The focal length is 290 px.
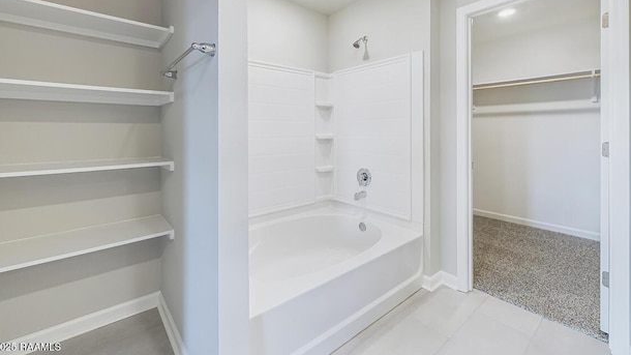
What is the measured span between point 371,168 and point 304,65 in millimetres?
1209

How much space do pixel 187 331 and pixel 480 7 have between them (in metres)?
2.77

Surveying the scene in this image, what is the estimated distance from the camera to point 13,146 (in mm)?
1576

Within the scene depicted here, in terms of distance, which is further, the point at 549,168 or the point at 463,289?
the point at 549,168

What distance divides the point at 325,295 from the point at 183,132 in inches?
46.0

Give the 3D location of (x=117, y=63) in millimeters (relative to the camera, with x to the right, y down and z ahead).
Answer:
(-1261, -725, 1867)

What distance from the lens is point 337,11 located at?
2.97 m

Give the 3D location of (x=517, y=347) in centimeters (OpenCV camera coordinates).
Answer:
(117, 98, 170)

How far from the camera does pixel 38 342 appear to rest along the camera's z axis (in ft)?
5.55

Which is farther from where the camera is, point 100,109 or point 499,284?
point 499,284

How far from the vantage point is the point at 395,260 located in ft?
7.04

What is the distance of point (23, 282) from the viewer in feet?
5.41

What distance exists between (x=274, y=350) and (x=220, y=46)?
4.56 feet

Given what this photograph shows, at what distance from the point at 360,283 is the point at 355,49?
2.15 m

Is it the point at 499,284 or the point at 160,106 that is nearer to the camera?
the point at 160,106

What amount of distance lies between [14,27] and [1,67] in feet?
0.75

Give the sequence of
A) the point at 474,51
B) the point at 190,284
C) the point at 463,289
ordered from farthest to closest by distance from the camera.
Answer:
the point at 474,51 → the point at 463,289 → the point at 190,284

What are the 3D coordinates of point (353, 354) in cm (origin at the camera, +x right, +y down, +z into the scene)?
(21, 100, 167)

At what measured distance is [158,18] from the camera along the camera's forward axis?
2.00 m

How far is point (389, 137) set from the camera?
8.45 feet

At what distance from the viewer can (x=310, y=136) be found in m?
2.94

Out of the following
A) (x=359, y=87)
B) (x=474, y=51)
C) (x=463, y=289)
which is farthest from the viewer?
(x=474, y=51)

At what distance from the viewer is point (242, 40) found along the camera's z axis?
1118 millimetres
